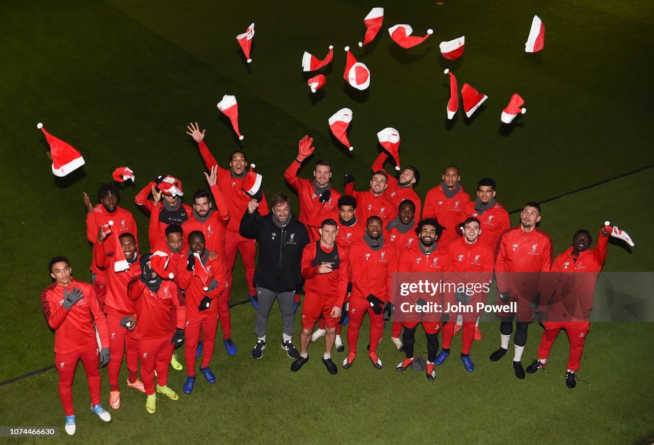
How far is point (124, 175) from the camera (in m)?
8.28
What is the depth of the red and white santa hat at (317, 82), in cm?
940.2
